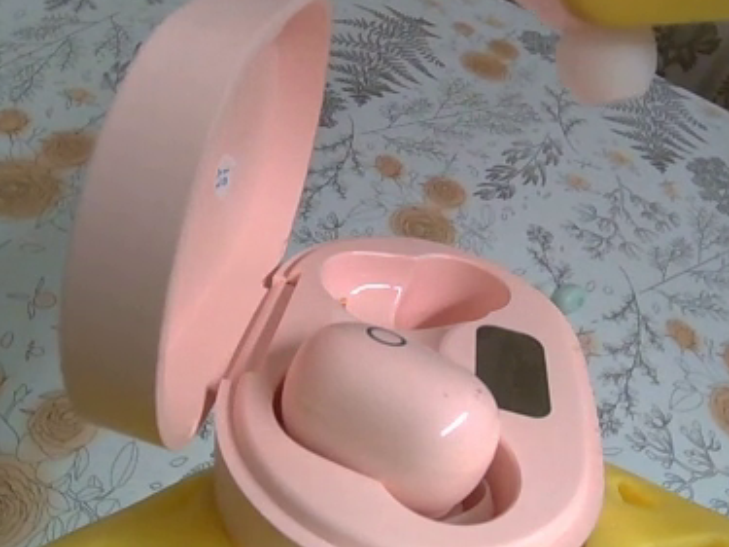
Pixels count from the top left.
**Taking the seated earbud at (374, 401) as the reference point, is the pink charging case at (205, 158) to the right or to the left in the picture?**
Left

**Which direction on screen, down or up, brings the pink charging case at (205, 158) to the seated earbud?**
Down

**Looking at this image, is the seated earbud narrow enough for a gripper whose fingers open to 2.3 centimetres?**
Yes

